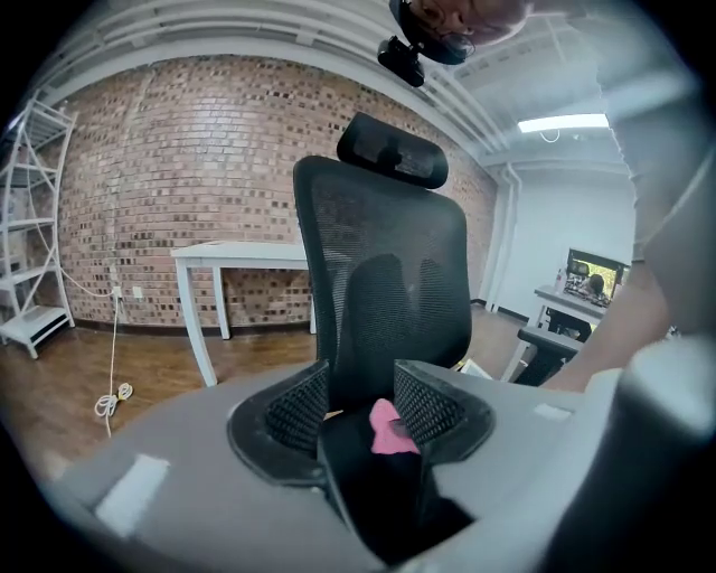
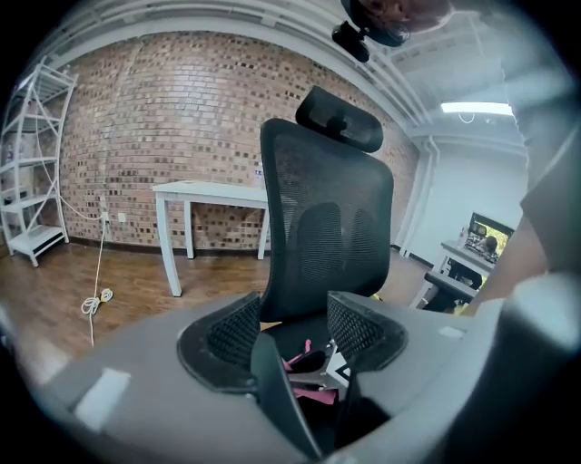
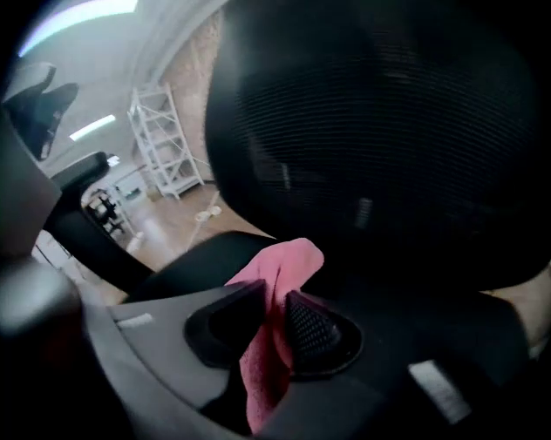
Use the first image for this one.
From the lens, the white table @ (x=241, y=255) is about 61.2 cm away.
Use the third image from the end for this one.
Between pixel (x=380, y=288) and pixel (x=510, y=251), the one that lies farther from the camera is pixel (x=510, y=251).
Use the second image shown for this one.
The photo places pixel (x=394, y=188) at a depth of 208.3 cm.
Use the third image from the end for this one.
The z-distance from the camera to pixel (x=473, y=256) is 239.8 cm.
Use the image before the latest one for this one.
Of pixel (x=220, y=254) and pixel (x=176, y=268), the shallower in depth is pixel (x=176, y=268).
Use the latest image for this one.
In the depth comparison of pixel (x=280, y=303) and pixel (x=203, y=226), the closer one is pixel (x=280, y=303).
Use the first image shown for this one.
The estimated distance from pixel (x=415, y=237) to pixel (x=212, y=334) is 153.9 cm.
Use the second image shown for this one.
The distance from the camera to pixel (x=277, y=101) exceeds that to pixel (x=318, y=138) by 63.2 cm.
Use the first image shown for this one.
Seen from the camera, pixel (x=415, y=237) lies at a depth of 38.9 cm.
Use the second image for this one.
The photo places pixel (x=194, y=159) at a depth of 94.0 cm.
